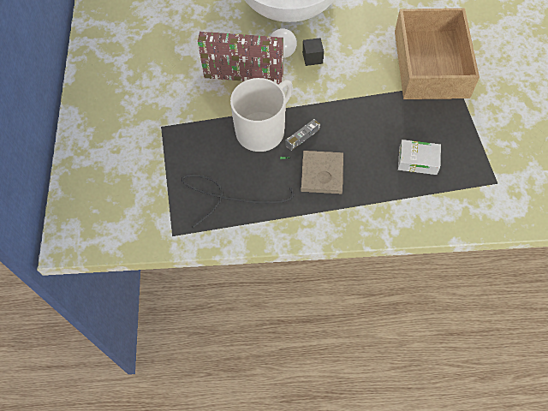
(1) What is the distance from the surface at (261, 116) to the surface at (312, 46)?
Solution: Around 7 inches
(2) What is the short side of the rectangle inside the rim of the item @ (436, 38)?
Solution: Around 5 inches
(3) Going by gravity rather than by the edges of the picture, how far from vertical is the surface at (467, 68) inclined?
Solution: Around 0 degrees
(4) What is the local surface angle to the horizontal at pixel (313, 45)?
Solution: Around 0 degrees
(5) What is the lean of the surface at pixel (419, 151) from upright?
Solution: Around 90 degrees
